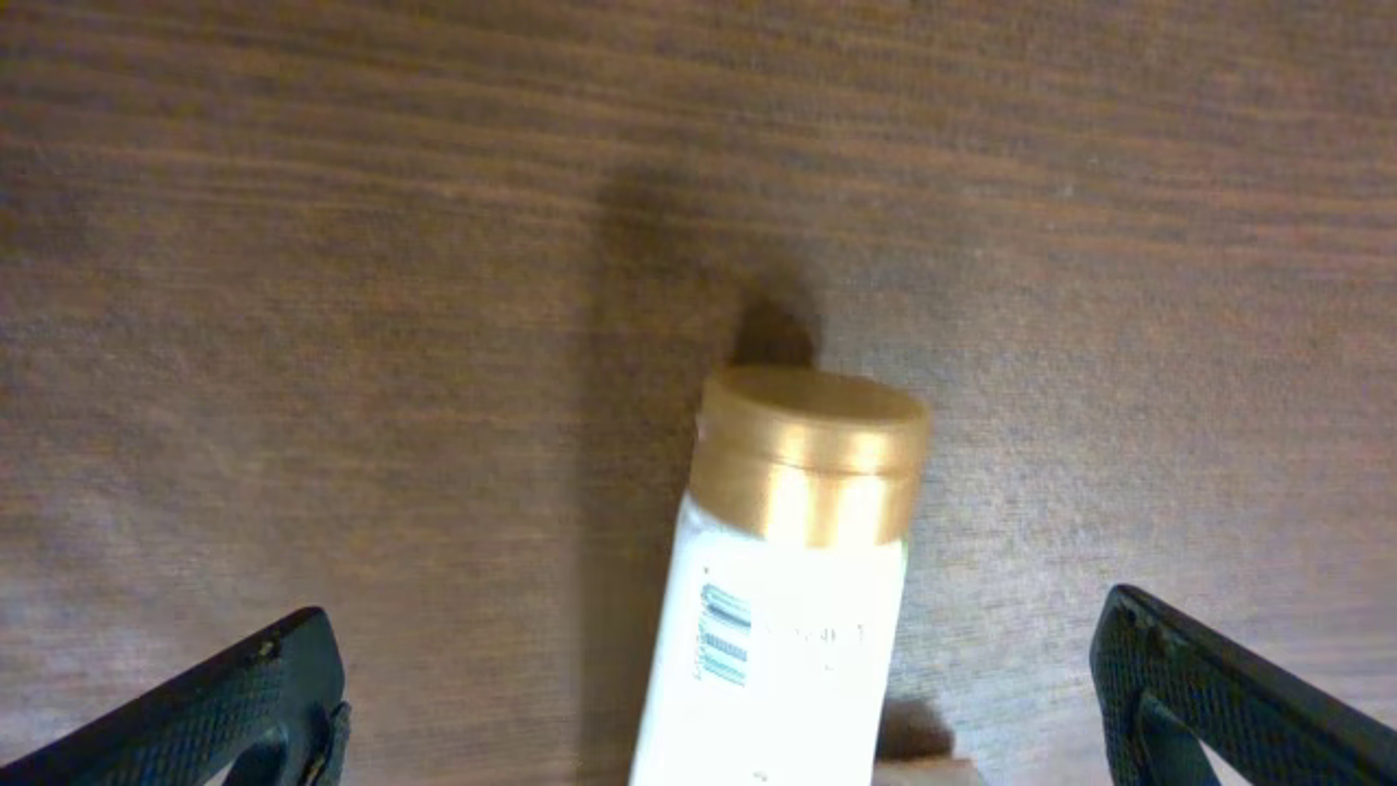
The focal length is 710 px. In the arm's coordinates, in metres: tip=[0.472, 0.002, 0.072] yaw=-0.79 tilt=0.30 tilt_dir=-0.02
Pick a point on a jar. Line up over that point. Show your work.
Jar: at (789, 564)
Spot straight below the gripper: (625, 453)
Offset right in the image ~ 0.026 m
Offset up in the image ~ -0.009 m
Image right, in the arm's axes = (cos(yaw), sin(yaw)) = (cos(-0.79), sin(-0.79)) = (0.704, -0.710)
Image up, in the arm's axes = (-sin(yaw), cos(yaw)) = (0.710, 0.704)
Move = offset right * image right + offset up * image up = 0.026 * (0.704, -0.710) + (-0.009) * (0.710, 0.704) = (0.012, -0.025) m
New position = tip + move = (0.472, 0.002) + (0.012, -0.025) = (0.484, -0.023) m
Length of the move = sqrt(0.012**2 + (-0.025)**2) = 0.028 m
Lined up before the move (within 0.02 m)? 0.028 >= 0.02, so no
